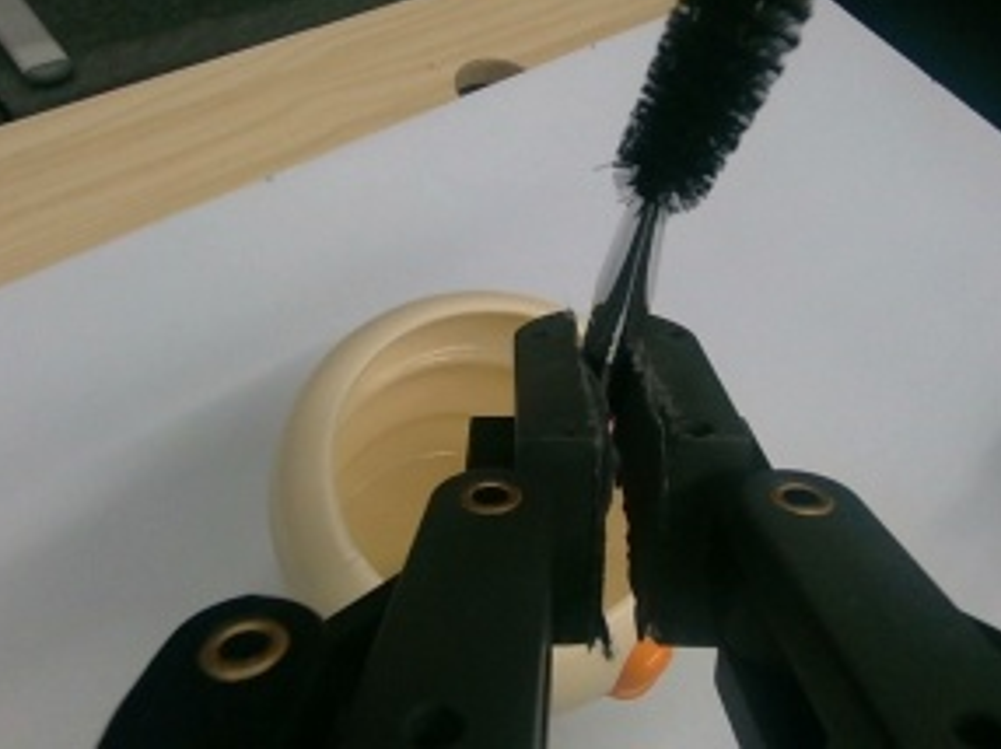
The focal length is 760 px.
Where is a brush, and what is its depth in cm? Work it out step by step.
Pixel: (740, 15)
Endpoints: (639, 100), (733, 147)
Size in the image = √((733 - 639)² + (147 - 100)²) = 105 px
Physical size ≈ 1.2 cm
Depth = focal length · physical size / size in the image = 760 · 1.2 / 105 = 8.7 cm
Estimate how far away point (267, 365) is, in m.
0.28
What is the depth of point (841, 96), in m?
0.46
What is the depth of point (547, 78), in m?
0.41
